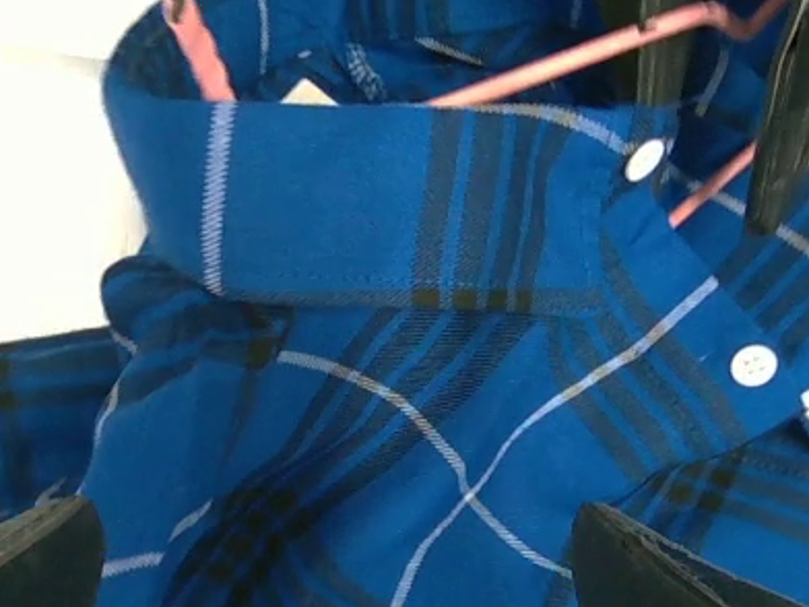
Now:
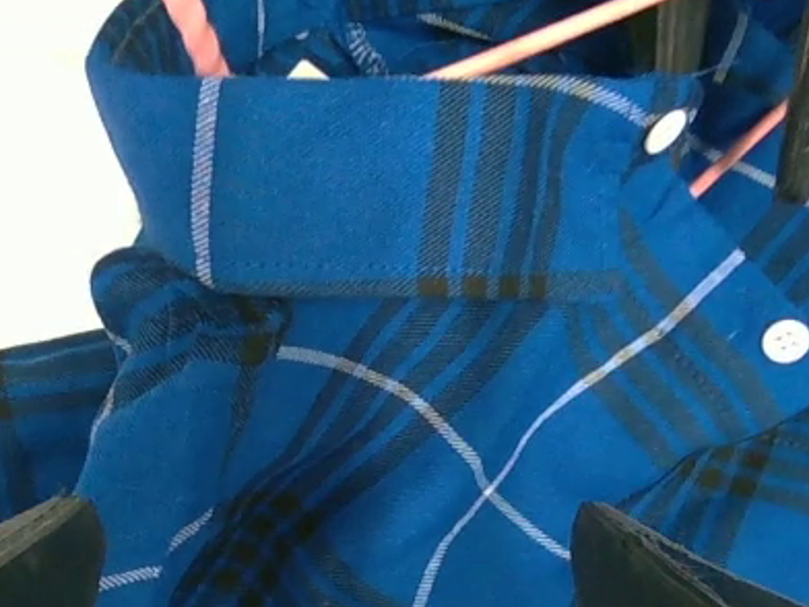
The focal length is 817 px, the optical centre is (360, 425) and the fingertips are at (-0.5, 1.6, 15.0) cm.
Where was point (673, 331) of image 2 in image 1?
[648, 352]
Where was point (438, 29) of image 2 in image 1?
[435, 54]
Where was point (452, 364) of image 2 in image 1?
[441, 373]
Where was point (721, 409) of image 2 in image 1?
[691, 428]
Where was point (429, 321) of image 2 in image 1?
[420, 331]
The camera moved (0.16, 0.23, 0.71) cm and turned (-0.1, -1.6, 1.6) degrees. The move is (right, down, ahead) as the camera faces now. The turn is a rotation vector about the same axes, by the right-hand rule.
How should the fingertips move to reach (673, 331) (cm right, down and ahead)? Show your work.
Match in image 1: (648, 352)
Lens distortion: small, but the shift is too small to rely on once the turn is undone
Estimated depth ≈ 22.4 cm
Right of the camera = (x - centre x) × depth / focal length = (673 - 360) × 22.4 / 817 = 8.6 cm
Down from the camera = (y - centre y) × depth / focal length = (331 - 425) × 22.4 / 817 = -2.6 cm
From the fingertips = (right, down, depth) - fingertips = (8.6, -2.6, 22.4) - (-0.5, 1.6, 15.0) = (9.1, -4.2, 7.4) cm
Between the fingers? no
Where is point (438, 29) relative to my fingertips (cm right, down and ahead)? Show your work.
Match in image 1: (435, 54)
Lens distortion: small, but the shift is too small to rely on once the turn is undone
Estimated depth ≈ 24.9 cm
Right of the camera = (x - centre x) × depth / focal length = (438 - 360) × 24.9 / 817 = 2.4 cm
Down from the camera = (y - centre y) × depth / focal length = (29 - 425) × 24.9 / 817 = -12.1 cm
From the fingertips = (right, down, depth) - fingertips = (2.4, -12.1, 24.9) - (-0.5, 1.6, 15.0) = (2.9, -13.7, 9.9) cm
Between the fingers? no
